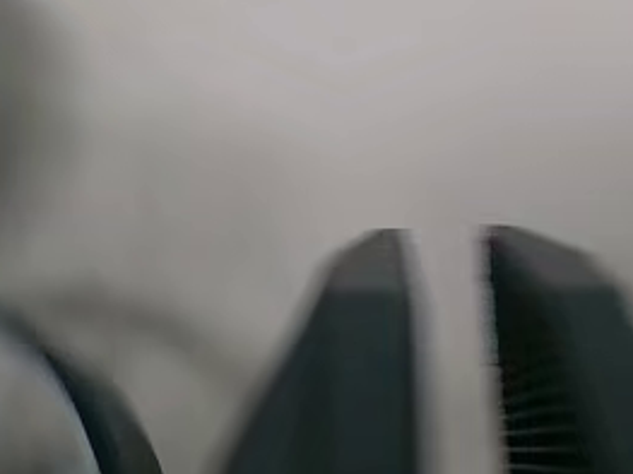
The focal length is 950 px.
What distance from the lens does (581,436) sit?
6.9cm

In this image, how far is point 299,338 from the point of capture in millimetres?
77

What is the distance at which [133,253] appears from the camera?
169 millimetres

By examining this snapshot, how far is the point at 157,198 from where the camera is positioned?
6.82 inches

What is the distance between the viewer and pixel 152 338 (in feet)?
0.53

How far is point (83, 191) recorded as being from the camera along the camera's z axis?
0.574 ft

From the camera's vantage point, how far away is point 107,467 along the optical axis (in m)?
0.13
